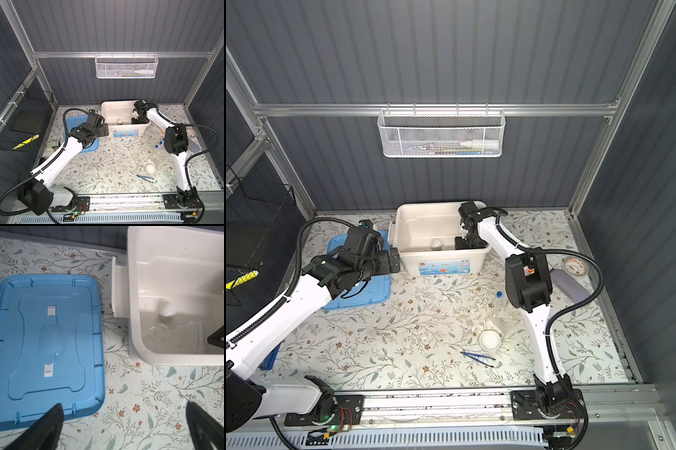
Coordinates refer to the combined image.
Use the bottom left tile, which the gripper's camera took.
Does the extended centerline of the gripper come within 0.051 m of the white bin at (x=197, y=359)? (yes/no)
no
Is the gripper going to be short of the white bin at (x=197, y=359) even after moving 0.037 m in the direction it points? (yes/no)
yes
